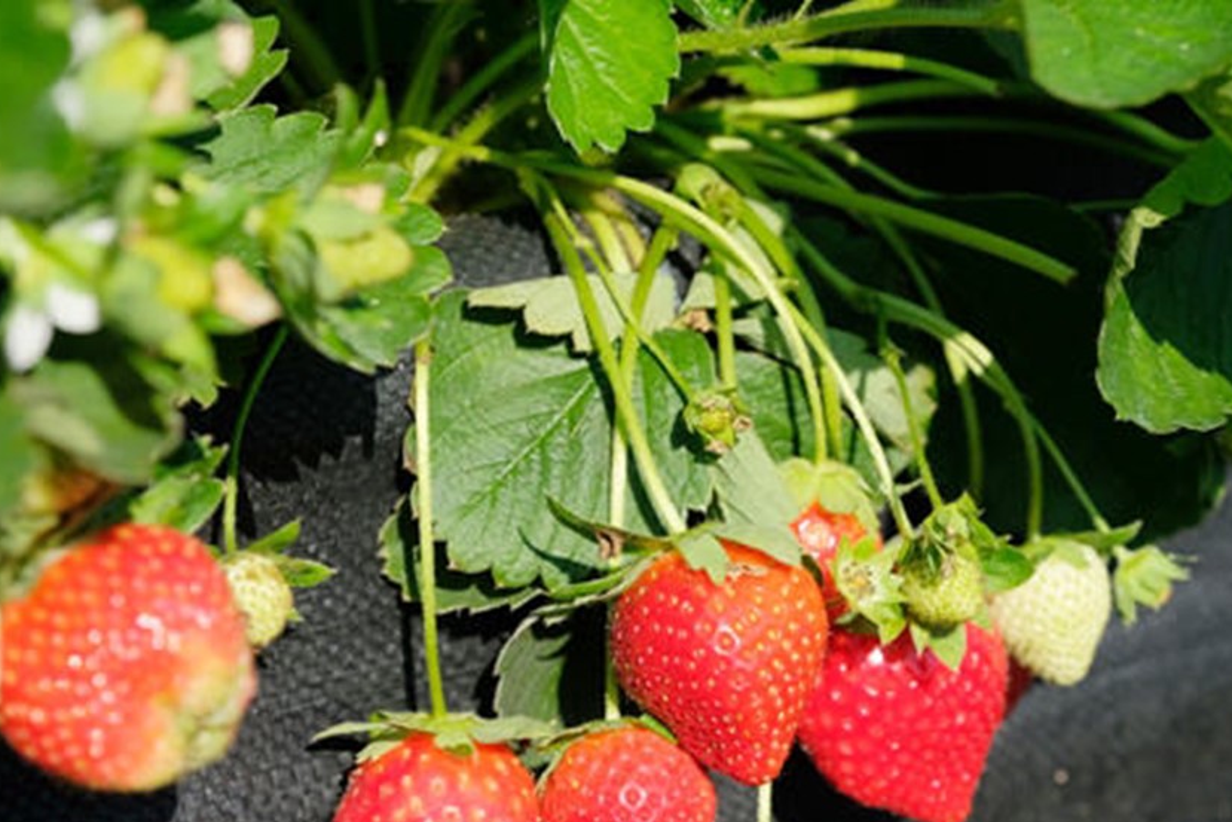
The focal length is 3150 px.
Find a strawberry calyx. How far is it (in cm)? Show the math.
Location: (445, 732)
Edges: (311, 739), (568, 732)
Apparent span = sqrt((568 - 311)^2 + (739 - 732)^2) = 257 px
Real span: about 3.8 cm
Depth = focal length * real span / apparent span = 3150 * 3.8 / 257 = 46.6 cm
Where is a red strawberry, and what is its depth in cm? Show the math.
Location: (125, 660)
Edges: (54, 775), (201, 546)
Apparent span = sqrt((201 - 54)^2 + (775 - 546)^2) = 272 px
Real span: about 3.6 cm
Depth = focal length * real span / apparent span = 3150 * 3.6 / 272 = 41.7 cm
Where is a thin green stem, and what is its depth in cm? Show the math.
Location: (427, 525)
Edges: (424, 339), (437, 714)
Apparent span = sqrt((437 - 424)^2 + (714 - 339)^2) = 375 px
Real span: about 5.6 cm
Depth = focal length * real span / apparent span = 3150 * 5.6 / 375 = 47.0 cm
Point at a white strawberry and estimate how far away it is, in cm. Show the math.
Location: (1058, 614)
Edges: (1035, 675), (1084, 544)
Apparent span = sqrt((1084 - 1035)^2 + (675 - 544)^2) = 140 px
Real span: about 2.2 cm
Depth = focal length * real span / apparent span = 3150 * 2.2 / 140 = 49.5 cm
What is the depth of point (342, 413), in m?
0.476
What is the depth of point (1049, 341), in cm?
52.1
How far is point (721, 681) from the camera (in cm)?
45.6
